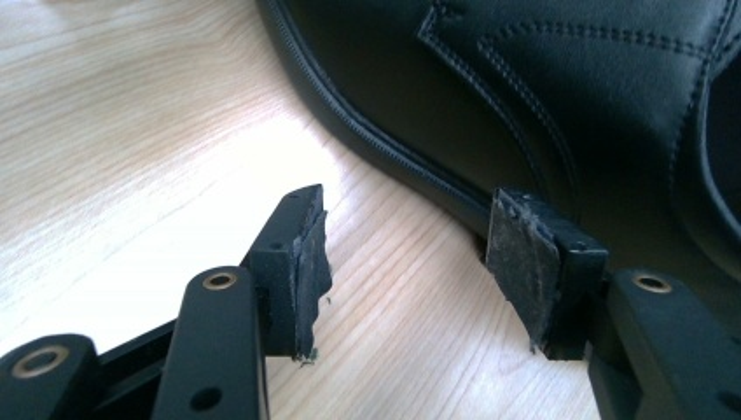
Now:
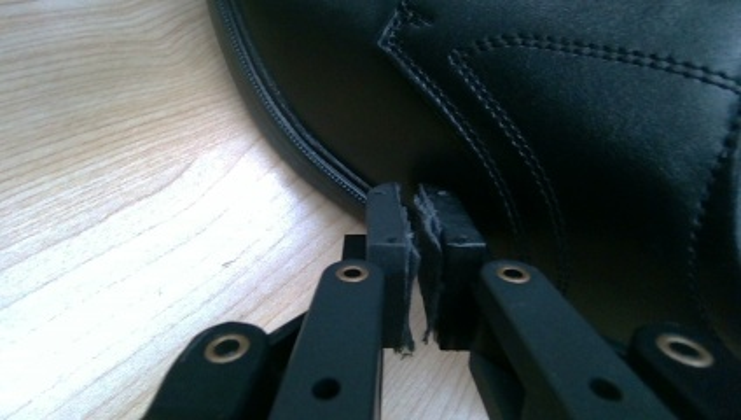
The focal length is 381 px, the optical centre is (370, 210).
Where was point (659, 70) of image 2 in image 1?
[643, 45]
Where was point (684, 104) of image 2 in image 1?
[662, 69]
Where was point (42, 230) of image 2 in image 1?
[158, 205]
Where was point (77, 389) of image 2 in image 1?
hidden
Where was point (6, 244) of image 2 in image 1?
[135, 217]
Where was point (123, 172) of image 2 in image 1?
[209, 155]
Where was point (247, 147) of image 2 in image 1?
[303, 128]
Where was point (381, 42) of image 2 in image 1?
[421, 34]
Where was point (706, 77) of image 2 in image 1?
[678, 48]
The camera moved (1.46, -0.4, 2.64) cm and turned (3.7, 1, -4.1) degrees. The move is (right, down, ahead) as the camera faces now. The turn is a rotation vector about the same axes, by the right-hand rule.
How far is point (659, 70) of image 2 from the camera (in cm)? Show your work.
Same point in image 1: (643, 45)
Lens distortion: small
Corrected for the turn = (643, 45) rotated by (-3.7, -1, 4.1) degrees = (637, 94)
Shift in y = 94 - 70 = 24 px
Pixels from centre = 94 - 210 = -116 px
Depth = (focal length · move down - pixels from centre · move ahead) / shift = (381 · (-0.4) - (-116) · 2.64) / 24 = (-152.4 - (-306.24)) / 24 = 153.84 / 24 = 6.4 cm
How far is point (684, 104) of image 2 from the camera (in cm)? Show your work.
Same point in image 1: (662, 69)
Lens distortion: small
Corrected for the turn = (662, 69) rotated by (-3.7, -1, 4.1) degrees = (654, 118)
Shift in x = 654 - 684 = -30 px
Pixels from centre = 654 - 370 = 284 px
Depth = (focal length · move right - pixels from centre · move ahead) / shift = (381 · 1.46 - 284 · 2.64) / (-30) = (556.26 - 749.76) / (-30) = -193.5 / (-30) = 6.5 cm
